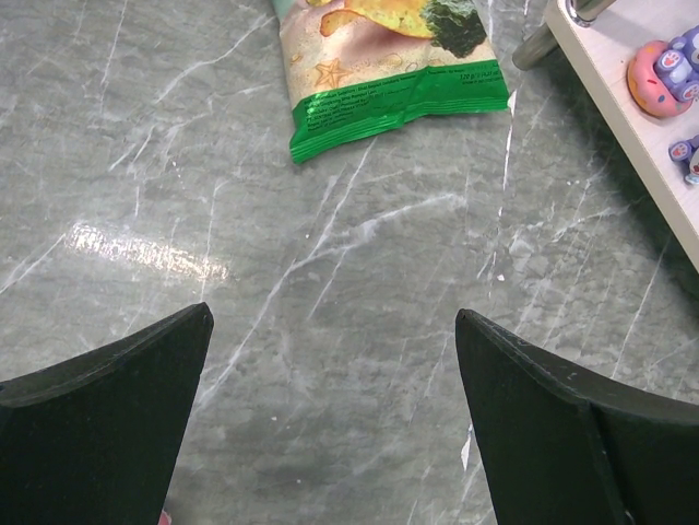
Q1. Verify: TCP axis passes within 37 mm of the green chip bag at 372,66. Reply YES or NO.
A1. YES

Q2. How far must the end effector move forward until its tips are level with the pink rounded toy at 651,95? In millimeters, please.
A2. around 228 mm

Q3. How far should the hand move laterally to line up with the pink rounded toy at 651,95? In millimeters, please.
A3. 236 mm right

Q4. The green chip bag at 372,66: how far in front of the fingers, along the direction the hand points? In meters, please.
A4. around 0.194 m

